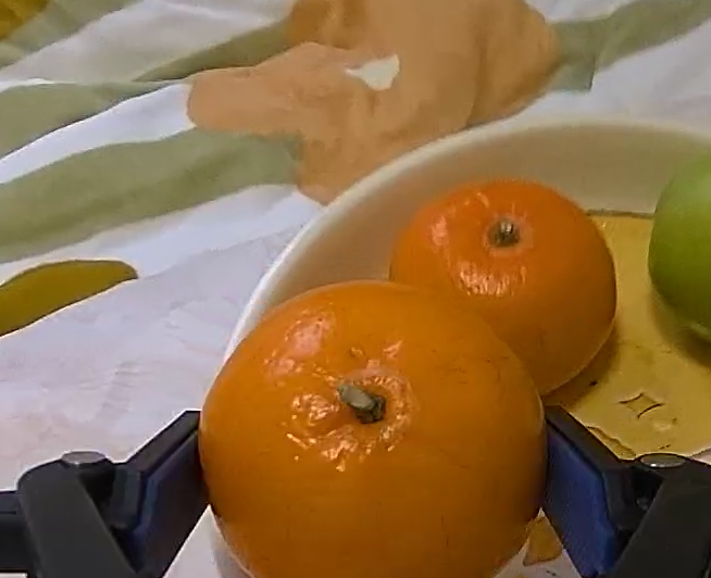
Question: Checking: how far is the spot at pixel (x=119, y=337) from my camera right now in centimeters? Roughly is fine.
Answer: 26 centimeters

Question: How far into the scene is the spot at pixel (x=394, y=371), counting from the camera in centimeters? Roughly is fine.
Answer: 13 centimeters

Question: Between the spot at pixel (x=8, y=406) and the spot at pixel (x=595, y=425), which is at greater depth?
Answer: the spot at pixel (x=8, y=406)

Question: Which is further into the scene, the spot at pixel (x=137, y=401) or the spot at pixel (x=329, y=73)?
Answer: the spot at pixel (x=329, y=73)

Question: distance camera the spot at pixel (x=240, y=93)
Give it in centimeters. Roughly is fine.
Answer: 61 centimeters

